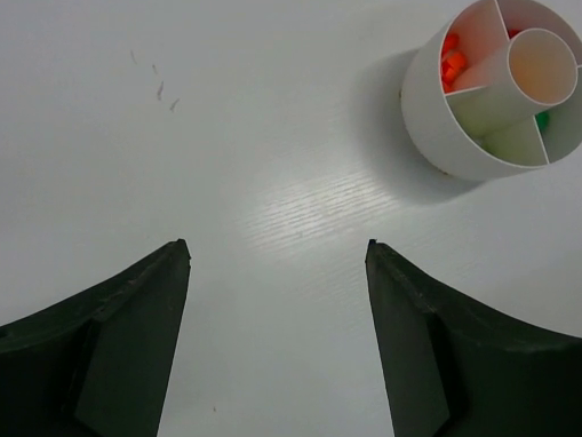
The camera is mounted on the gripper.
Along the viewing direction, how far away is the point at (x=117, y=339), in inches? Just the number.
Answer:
3.7
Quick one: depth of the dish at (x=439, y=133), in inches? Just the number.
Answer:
14.3
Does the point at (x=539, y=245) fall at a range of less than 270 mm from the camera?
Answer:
No.
